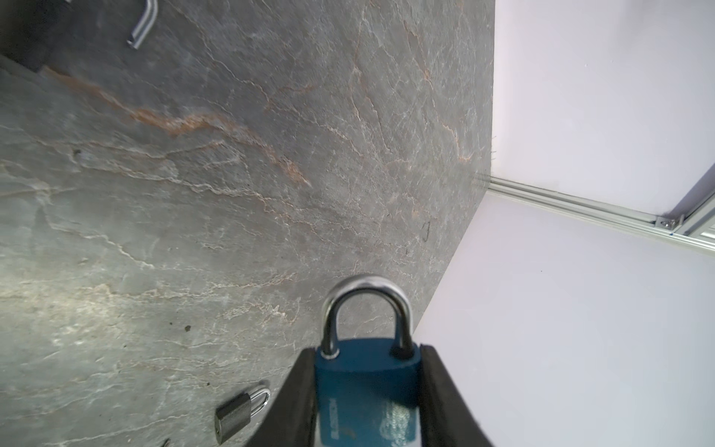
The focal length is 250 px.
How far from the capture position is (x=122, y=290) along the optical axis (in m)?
0.144

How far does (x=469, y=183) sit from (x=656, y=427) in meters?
0.522

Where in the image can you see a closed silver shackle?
(366, 302)

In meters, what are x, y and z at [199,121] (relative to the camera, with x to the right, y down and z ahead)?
(-0.095, -0.054, 0.146)

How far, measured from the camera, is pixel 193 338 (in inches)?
7.28

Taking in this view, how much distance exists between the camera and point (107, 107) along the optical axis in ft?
0.385

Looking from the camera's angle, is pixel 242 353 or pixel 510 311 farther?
pixel 510 311

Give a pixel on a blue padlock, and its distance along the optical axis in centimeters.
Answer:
[366,386], 8.4 centimeters

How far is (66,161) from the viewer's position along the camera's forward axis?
0.113 metres

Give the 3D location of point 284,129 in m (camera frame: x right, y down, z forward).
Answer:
(-0.058, -0.063, 0.188)

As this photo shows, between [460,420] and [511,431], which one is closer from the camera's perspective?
[460,420]

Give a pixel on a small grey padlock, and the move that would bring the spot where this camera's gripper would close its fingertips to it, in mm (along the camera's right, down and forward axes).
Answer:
(240, 412), offset (-111, 115, 137)

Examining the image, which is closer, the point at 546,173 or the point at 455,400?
the point at 455,400

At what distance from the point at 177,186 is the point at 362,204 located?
18.0cm

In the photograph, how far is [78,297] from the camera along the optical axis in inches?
5.13

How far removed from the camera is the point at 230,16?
0.466 feet

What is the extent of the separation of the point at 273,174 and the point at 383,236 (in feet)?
0.634

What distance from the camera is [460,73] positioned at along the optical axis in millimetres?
373

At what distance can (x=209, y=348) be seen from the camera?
0.197m

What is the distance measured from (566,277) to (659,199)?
0.758 ft
